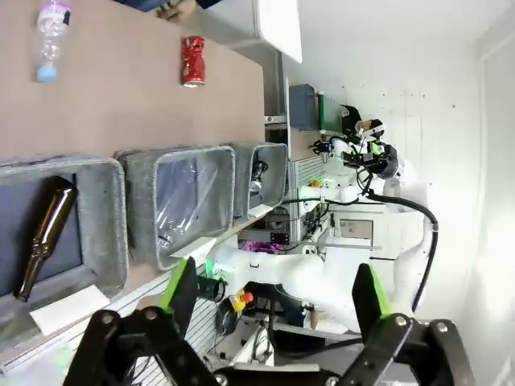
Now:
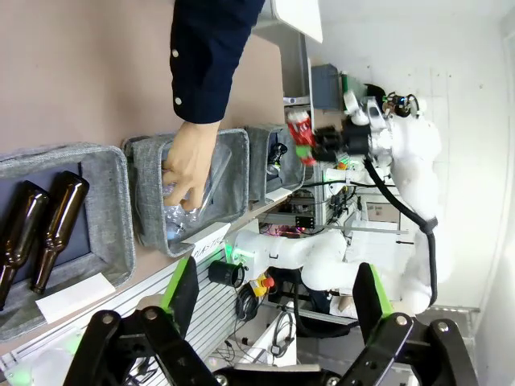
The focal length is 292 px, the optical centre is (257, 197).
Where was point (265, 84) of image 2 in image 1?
[249, 103]
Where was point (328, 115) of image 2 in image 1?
[304, 134]
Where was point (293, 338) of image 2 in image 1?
[271, 353]
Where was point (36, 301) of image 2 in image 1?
[31, 313]
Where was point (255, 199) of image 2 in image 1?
[238, 214]
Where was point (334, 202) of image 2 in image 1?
[308, 219]
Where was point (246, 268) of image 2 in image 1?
[226, 283]
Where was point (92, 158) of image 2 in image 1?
[87, 170]
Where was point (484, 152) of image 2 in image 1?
[456, 169]
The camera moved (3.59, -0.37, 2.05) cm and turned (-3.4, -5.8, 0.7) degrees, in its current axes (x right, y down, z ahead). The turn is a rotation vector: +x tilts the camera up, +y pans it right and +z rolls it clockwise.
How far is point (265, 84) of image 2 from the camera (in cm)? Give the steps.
Match in image 1: (249, 103)
Lens distortion: too large to triangulate
Estimated depth ~ 95.2 cm
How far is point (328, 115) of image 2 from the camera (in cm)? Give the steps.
Match in image 1: (304, 134)
Lens distortion: small
Without the rotation = (304, 134) rotated by (3.4, 5.8, -0.7) degrees = (335, 113)
Disparity in x = 335 - 328 = 7 px, too small to triangulate
Estimated depth ~ 203.9 cm
